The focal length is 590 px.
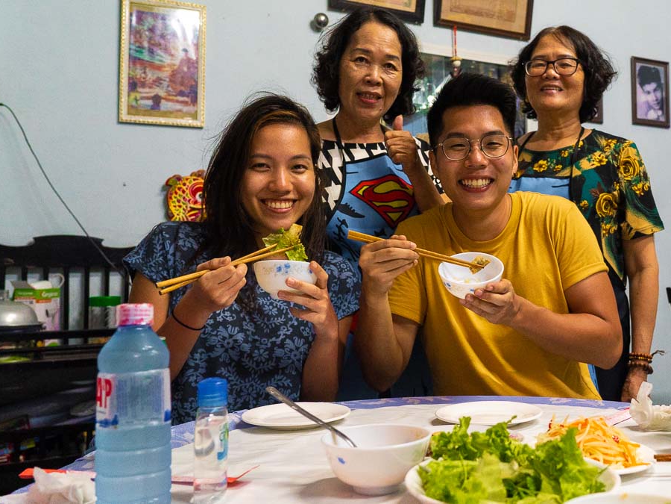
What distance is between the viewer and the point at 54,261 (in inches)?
120

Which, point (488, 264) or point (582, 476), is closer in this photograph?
point (582, 476)

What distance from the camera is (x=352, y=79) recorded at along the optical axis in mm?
2054

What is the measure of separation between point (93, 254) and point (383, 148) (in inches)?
68.1

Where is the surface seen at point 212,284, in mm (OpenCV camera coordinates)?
(-275, 74, 1363)

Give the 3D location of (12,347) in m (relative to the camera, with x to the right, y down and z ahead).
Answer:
(-1.33, 0.40, 2.56)

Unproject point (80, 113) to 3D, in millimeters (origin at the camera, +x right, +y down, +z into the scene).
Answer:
(-1323, -720, 3208)

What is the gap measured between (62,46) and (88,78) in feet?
0.63

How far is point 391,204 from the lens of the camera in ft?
6.85

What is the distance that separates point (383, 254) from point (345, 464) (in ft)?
2.46

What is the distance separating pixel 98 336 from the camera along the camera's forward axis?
2739 millimetres

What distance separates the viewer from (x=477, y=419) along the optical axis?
3.89 ft

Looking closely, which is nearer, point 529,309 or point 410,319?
point 529,309

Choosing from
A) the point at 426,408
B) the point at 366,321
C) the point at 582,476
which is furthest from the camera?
the point at 366,321

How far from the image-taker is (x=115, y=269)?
3146mm

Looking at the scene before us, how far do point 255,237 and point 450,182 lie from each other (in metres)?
0.60

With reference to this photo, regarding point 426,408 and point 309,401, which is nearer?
point 426,408

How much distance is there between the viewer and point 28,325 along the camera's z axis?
263 cm

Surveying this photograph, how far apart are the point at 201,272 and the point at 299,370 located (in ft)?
1.63

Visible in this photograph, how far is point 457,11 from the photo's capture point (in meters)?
3.91

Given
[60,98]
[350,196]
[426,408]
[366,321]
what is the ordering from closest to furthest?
1. [426,408]
2. [366,321]
3. [350,196]
4. [60,98]

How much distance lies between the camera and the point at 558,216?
5.68ft

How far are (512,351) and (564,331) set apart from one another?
0.18 metres
